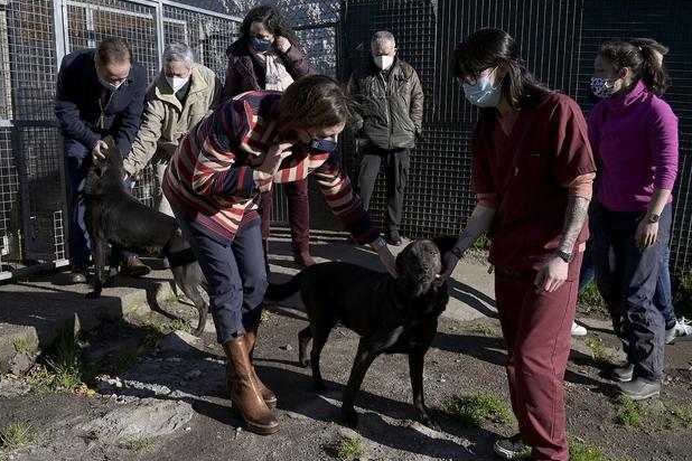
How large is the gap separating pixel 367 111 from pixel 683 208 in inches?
116

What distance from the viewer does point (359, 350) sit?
10.5 feet

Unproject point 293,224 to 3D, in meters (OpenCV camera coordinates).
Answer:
(-0.46, -0.06, 5.64)

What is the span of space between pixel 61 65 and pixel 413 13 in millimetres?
3346

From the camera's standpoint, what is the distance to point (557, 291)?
257 centimetres

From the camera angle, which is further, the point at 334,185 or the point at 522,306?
the point at 334,185

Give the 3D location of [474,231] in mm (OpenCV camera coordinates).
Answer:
(587, 2, 2891)

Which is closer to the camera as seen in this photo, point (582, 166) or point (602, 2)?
point (582, 166)

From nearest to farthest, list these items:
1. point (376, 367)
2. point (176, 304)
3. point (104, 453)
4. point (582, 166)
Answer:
point (582, 166), point (104, 453), point (376, 367), point (176, 304)

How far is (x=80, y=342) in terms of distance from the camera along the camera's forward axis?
437 cm

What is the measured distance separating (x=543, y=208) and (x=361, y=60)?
4.52 meters

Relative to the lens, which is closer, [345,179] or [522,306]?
[522,306]

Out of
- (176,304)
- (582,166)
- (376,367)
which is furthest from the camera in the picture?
(176,304)

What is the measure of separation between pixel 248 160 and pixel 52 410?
176cm

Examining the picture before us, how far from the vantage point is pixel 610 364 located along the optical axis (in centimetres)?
426

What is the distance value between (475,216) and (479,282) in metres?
3.00

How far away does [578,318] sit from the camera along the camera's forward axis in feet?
17.2

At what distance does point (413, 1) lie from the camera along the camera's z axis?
251 inches

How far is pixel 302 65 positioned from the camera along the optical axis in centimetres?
514

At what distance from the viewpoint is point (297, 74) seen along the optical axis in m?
5.15

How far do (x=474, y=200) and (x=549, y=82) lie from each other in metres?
1.35

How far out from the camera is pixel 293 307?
17.0 ft

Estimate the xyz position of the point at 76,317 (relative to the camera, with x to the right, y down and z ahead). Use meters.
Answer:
(-1.82, 0.59, 4.40)
